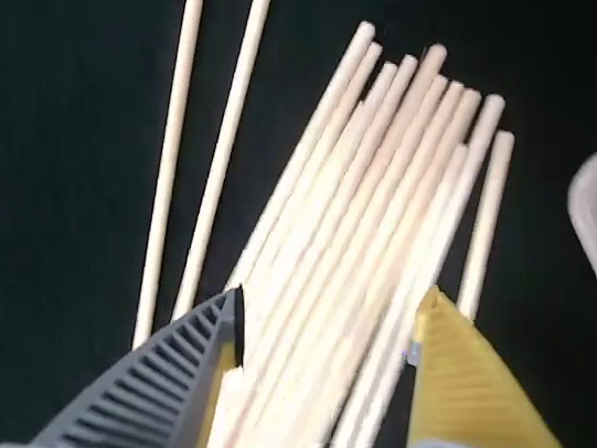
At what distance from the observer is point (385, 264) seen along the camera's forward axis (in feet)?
0.584

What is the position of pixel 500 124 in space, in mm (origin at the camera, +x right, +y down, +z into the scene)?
(67, -33, 172)

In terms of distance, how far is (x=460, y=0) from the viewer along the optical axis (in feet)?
0.545

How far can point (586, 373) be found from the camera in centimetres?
18.5

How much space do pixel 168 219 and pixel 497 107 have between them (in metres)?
0.121

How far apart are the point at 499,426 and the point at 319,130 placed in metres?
0.113

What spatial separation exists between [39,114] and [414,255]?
14.9 cm

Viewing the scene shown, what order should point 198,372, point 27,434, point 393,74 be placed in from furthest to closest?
point 27,434, point 393,74, point 198,372

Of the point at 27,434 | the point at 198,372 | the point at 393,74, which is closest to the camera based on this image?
the point at 198,372

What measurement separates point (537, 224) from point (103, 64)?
0.164 meters

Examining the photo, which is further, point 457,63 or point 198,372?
point 457,63

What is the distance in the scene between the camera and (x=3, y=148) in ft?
0.624

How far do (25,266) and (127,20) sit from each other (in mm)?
105

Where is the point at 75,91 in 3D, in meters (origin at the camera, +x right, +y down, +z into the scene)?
(-0.083, -0.050, 0.184)

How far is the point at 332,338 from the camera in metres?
0.185

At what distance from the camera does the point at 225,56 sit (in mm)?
177

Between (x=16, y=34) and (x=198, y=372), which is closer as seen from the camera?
(x=198, y=372)

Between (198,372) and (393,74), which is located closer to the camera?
(198,372)

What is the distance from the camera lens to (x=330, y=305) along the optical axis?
18.2 centimetres

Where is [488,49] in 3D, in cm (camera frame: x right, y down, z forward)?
(6.1, -5.7, 16.8)

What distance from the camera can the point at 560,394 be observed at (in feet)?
0.617

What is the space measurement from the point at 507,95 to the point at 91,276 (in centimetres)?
16.6

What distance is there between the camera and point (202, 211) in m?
0.185
